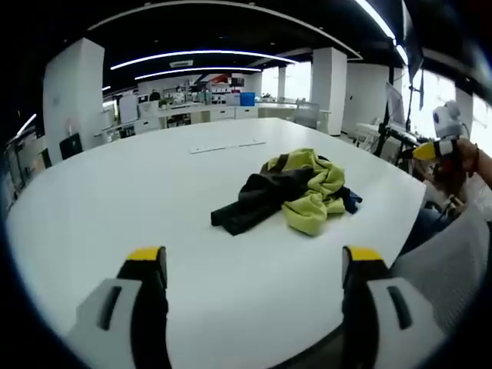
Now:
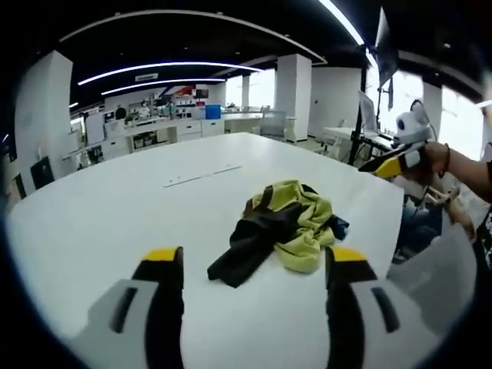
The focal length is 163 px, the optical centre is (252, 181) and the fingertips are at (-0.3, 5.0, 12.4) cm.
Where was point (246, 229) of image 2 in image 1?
[256, 182]
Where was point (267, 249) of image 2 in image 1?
[275, 206]
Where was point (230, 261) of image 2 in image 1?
[235, 209]
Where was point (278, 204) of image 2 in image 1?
[292, 167]
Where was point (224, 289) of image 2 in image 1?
[224, 236]
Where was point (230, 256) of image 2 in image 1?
[236, 204]
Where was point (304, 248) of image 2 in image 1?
[310, 208]
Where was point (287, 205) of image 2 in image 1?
[300, 168]
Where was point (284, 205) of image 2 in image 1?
[297, 168]
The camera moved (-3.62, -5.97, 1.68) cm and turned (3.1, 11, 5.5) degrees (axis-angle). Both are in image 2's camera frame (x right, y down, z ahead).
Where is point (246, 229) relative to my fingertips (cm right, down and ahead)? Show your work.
Same point in image 1: (256, 182)
Lens distortion: small
Without the rotation = (256, 182) rotated by (-3.1, -11, -5.5) degrees = (225, 192)
Parallax in y = 192 - 229 = -37 px
Pixels from centre = 192 - 181 = 11 px
Depth = (focal length * move down - pixels from centre * move ahead) / parallax = (163 * (-5.97) - 11 * 1.68) / (-37) = (-973.11 - 18.48) / (-37) = -991.59 / (-37) = 26.8 cm
Right of the camera ~ -1.1 cm
Down from the camera ~ 8.1 cm
From the fingertips = (right, down, depth) - fingertips = (-1.1, 8.1, 26.8) - (-0.3, 5.0, 12.4) = (-0.8, 3.1, 14.4) cm
Between the fingers? no
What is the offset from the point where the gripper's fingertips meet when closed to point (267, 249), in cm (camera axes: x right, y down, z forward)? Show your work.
Same point in image 1: (275, 206)
Lens distortion: too large to triangulate
Estimated depth ~ 26.4 cm
Right of the camera ~ 2.7 cm
Down from the camera ~ 11.7 cm
From the fingertips = (right, down, depth) - fingertips = (2.7, 11.7, 26.4) - (-0.3, 5.0, 12.4) = (3.0, 6.7, 14.0) cm
Between the fingers? no
